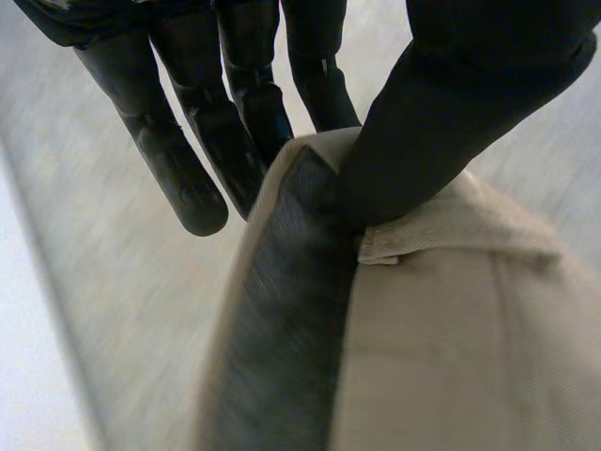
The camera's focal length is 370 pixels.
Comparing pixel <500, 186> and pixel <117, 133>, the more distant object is pixel <117, 133>.
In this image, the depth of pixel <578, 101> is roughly 24 inches.
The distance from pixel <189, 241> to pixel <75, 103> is 16 inches.
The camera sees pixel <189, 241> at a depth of 25 inches.
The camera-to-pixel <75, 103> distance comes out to 29 inches.
